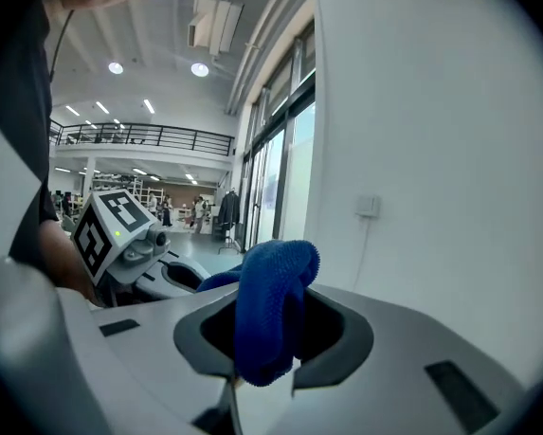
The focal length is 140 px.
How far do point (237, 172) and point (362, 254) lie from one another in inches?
154.41

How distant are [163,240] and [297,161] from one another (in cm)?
170.0

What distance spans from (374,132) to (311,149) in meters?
1.014

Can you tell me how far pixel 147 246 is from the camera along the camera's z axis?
5.19 inches

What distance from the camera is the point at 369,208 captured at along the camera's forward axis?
1.569ft

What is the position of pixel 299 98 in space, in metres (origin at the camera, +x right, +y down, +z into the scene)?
(0.339, -1.458, 1.413)

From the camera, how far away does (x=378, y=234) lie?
17.98 inches

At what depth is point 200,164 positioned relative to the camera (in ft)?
13.286

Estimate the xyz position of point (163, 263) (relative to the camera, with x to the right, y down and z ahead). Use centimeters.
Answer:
(-12.7, 5.5, 14.3)

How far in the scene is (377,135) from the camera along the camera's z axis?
45.2 cm

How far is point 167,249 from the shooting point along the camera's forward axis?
0.540 feet

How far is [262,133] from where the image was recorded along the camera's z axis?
2474 millimetres

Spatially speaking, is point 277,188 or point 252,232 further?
point 252,232

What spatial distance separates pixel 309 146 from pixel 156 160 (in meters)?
4.603

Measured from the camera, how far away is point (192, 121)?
12.206 feet

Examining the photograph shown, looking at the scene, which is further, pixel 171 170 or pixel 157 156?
pixel 171 170

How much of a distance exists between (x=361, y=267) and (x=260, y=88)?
4.679 m

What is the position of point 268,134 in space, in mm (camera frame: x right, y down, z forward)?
(-58, -1489, 2328)

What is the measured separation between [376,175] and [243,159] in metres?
3.953

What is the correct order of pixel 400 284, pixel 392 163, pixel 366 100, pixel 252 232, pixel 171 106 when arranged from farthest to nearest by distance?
1. pixel 171 106
2. pixel 252 232
3. pixel 366 100
4. pixel 392 163
5. pixel 400 284

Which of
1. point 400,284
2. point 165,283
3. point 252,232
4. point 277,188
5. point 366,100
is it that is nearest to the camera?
point 165,283

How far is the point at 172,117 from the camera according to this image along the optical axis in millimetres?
3432

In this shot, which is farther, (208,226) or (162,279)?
(208,226)
